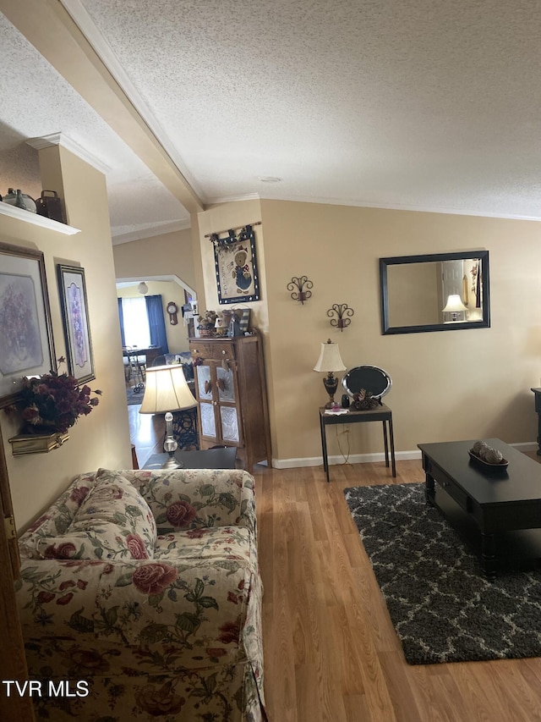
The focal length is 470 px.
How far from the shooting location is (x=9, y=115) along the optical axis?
212 centimetres

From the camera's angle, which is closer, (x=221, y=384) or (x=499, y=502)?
(x=499, y=502)

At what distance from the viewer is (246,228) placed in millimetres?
4445

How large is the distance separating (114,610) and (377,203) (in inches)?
157

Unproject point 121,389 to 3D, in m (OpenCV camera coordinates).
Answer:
(-1.03, 0.20, 3.24)

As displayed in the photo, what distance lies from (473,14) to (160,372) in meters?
2.18

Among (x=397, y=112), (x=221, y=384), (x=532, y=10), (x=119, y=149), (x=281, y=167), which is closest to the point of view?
(x=532, y=10)

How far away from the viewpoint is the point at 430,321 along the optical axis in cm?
450

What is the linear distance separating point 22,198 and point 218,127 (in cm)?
109

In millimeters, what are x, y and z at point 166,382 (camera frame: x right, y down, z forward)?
(-617, 126, 2783)

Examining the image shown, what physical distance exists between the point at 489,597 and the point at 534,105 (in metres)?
2.36

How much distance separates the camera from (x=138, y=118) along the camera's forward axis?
2301mm

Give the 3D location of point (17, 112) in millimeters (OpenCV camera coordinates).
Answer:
(-1139, -1118, 2102)

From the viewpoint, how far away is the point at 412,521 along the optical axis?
10.8 ft

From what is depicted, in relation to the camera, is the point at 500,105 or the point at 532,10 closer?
the point at 532,10

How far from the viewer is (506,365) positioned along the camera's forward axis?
4570 millimetres

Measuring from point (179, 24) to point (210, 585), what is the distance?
1.82 metres

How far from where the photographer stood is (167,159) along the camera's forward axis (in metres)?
2.99

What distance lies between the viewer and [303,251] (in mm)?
4426

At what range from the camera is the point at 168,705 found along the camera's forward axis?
1.45 m

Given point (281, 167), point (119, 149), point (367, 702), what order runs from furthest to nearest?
point (281, 167)
point (119, 149)
point (367, 702)

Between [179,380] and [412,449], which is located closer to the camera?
[179,380]

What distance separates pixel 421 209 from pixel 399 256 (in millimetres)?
466
